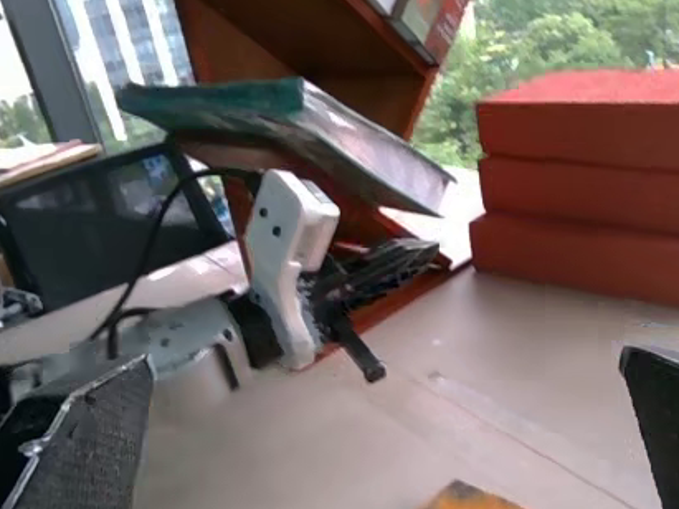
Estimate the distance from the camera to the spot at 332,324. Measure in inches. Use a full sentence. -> The spot at 332,324 lies at roughly 14.9 inches from the camera.
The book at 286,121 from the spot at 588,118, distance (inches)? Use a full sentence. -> From the book at 286,121 to the spot at 588,118 it is 9.4 inches.
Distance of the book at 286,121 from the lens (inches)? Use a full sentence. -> The distance between the lens and the book at 286,121 is 15.7 inches.
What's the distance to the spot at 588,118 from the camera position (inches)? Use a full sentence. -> From the lens, the spot at 588,118 is about 19.6 inches away.
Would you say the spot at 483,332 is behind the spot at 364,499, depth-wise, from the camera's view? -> Yes.
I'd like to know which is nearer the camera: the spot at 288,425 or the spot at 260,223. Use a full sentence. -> Comparing how far the spot at 288,425 and the spot at 260,223 are from the camera, the nearer is the spot at 260,223.
